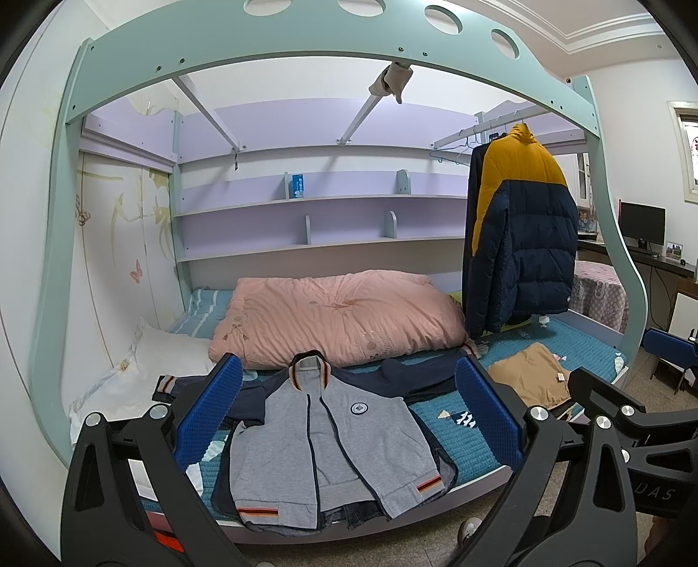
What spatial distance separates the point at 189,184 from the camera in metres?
1.206

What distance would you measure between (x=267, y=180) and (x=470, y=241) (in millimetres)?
1032

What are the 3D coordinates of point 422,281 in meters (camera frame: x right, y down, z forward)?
(0.357, 0.001, 1.240)

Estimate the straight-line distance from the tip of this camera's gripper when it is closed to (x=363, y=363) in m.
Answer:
0.849

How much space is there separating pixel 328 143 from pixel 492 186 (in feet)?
2.947

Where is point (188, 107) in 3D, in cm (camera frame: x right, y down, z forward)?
(-88.2, -96.2, 104.6)

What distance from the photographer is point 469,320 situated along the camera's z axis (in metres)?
0.934

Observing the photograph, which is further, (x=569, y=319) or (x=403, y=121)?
(x=403, y=121)

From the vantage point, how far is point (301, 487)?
45.5cm

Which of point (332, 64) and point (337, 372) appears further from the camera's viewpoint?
point (332, 64)

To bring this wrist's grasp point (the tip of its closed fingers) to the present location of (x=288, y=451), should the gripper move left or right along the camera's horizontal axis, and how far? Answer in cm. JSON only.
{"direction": "left", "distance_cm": 14.9}

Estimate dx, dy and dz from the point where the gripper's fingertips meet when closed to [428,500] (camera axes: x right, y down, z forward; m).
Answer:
(0.173, 0.436, 0.278)

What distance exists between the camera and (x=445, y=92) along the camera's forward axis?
4.387 ft

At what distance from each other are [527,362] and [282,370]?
836mm

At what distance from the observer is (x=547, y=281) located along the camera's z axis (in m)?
0.878

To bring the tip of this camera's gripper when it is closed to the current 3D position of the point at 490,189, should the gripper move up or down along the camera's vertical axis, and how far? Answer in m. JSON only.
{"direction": "up", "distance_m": 0.344}

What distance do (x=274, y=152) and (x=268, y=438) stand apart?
131.0cm

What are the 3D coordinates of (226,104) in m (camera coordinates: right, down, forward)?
(-0.658, -0.958, 1.103)

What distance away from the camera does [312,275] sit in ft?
4.772

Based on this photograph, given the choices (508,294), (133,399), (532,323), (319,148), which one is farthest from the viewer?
(319,148)

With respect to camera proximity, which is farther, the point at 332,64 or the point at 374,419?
the point at 332,64

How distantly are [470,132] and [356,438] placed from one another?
136.3cm

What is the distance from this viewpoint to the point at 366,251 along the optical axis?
58.04 inches

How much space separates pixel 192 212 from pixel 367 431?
4.126 ft

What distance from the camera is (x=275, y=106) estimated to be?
3.839ft

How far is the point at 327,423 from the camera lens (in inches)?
26.40

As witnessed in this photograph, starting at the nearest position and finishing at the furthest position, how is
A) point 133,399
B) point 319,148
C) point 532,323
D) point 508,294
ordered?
point 133,399
point 508,294
point 532,323
point 319,148
